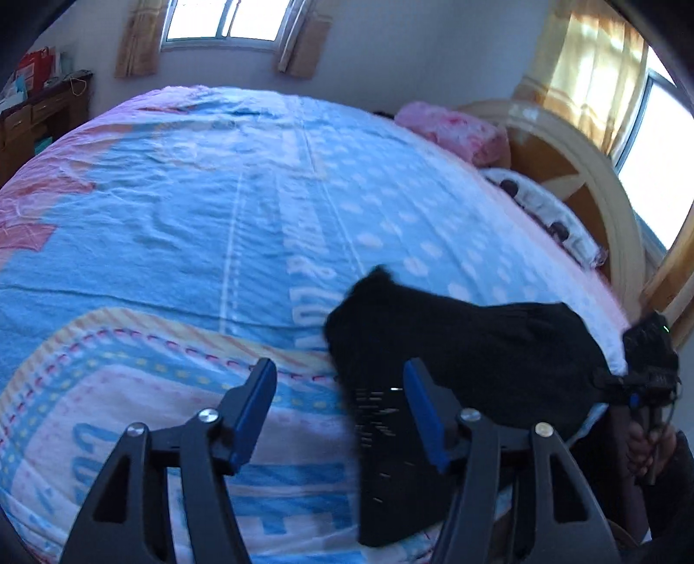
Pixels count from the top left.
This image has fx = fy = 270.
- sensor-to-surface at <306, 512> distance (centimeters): 10.5
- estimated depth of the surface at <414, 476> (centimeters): 11.5
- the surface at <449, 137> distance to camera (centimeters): 101.7
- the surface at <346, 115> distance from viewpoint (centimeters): 89.7
